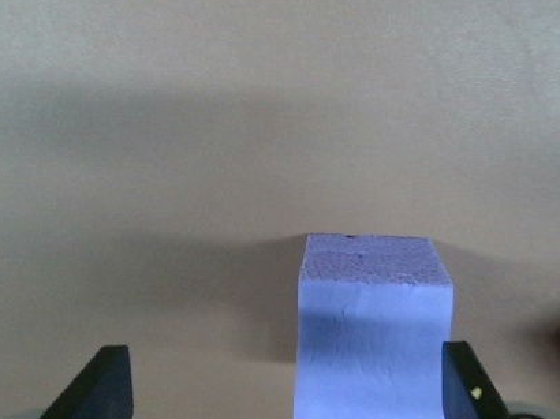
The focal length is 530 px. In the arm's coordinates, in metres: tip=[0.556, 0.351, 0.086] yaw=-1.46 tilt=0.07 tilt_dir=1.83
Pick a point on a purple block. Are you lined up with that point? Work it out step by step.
Purple block: at (376, 292)
Going straight down, the gripper lands at: (299, 304)
Error right in the picture ~ 0.029 m
Error up in the picture ~ 0.005 m
Picture right, in the arm's axes = (cos(yaw), sin(yaw)) = (cos(-1.46), sin(-1.46)) = (0.111, -0.994)
Picture up, in the arm's axes = (-sin(yaw), cos(yaw)) = (0.994, 0.111)
Move = error right * picture right + error up * picture up = 0.029 * (0.111, -0.994) + 0.005 * (0.994, 0.111) = (0.008, -0.028) m
New position = tip + move = (0.556, 0.351) + (0.008, -0.028) = (0.564, 0.323) m
Distance to move = sqrt(0.008**2 + (-0.028)**2) = 0.029 m
Lined up (within 0.02 m)? 0.029 >= 0.02, so no
